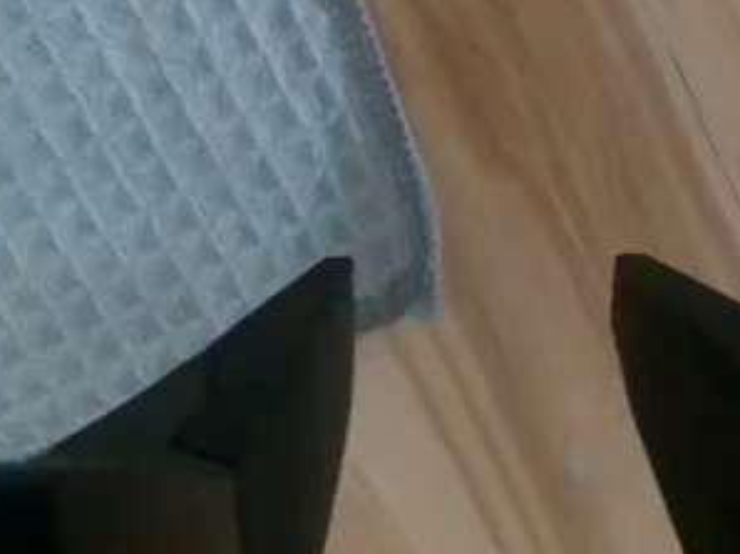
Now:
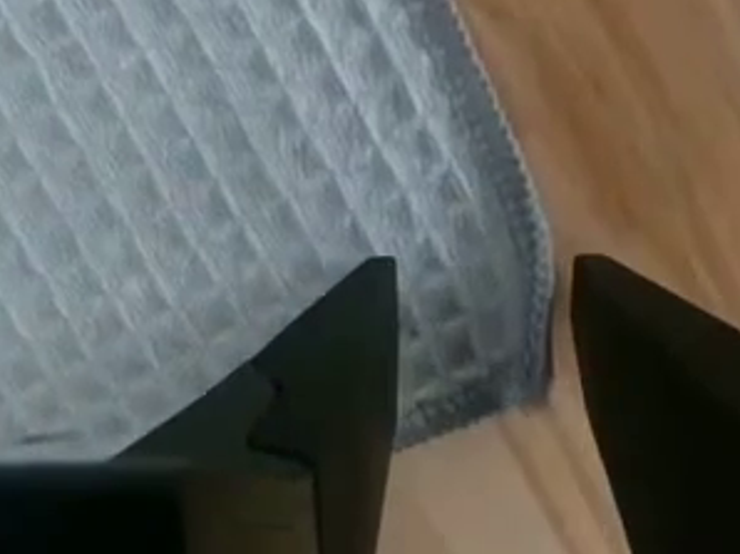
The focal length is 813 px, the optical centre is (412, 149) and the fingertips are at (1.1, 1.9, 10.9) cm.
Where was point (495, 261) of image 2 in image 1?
[379, 196]
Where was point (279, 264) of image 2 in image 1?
[195, 191]
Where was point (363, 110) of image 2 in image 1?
[271, 60]
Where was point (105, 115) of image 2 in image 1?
[38, 60]
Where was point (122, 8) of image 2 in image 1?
out of view
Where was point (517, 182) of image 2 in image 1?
[397, 128]
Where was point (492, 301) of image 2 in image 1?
[379, 230]
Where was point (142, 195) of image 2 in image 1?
[72, 133]
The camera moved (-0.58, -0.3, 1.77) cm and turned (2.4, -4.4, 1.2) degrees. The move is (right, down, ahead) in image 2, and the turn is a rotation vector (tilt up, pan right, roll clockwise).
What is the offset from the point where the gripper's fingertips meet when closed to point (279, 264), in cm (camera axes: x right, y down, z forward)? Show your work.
In image 1: (195, 191)
Lens distortion: small
With the camera's turn undone = (195, 191) rotated by (-2.4, 4.4, -1.2) degrees = (261, 228)
Parallax in y = 228 - 264 = -36 px
Pixels from centre = 228 - 149 = 79 px
Depth = (focal length * move down - pixels from centre * move ahead) / parallax = (813 * (-0.3) - 79 * 1.77) / (-36) = (-243.9 - 139.83) / (-36) = -383.73 / (-36) = 10.7 cm
Right of the camera = (x - centre x) * depth / focal length = (279 - 412) * 10.7 / 813 = -1.8 cm
Down from the camera = (y - centre y) * depth / focal length = (264 - 149) * 10.7 / 813 = 1.5 cm
Offset = (right, down, depth) - fingertips = (-1.8, 1.5, 10.7) - (1.1, 1.9, 10.9) = (-2.9, -0.4, -0.2) cm
Is that point where the fingertips would close? maybe
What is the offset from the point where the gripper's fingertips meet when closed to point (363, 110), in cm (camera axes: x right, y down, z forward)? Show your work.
In image 1: (271, 60)
Lens distortion: small
With the camera's turn undone = (271, 60) rotated by (-2.4, 4.4, -1.2) degrees = (334, 97)
Parallax in x = 334 - 363 = -29 px
Pixels from centre = 334 - 412 = -78 px
Depth = (focal length * move right - pixels from centre * move ahead) / parallax = (813 * (-0.58) - (-78) * 1.77) / (-29) = (-471.54 - (-138.06)) / (-29) = -333.48 / (-29) = 11.5 cm
Right of the camera = (x - centre x) * depth / focal length = (363 - 412) * 11.5 / 813 = -0.7 cm
Down from the camera = (y - centre y) * depth / focal length = (110 - 149) * 11.5 / 813 = -0.6 cm
Offset = (right, down, depth) - fingertips = (-0.7, -0.6, 11.5) - (1.1, 1.9, 10.9) = (-1.8, -2.5, 0.6) cm
Is that point where the fingertips would close? no
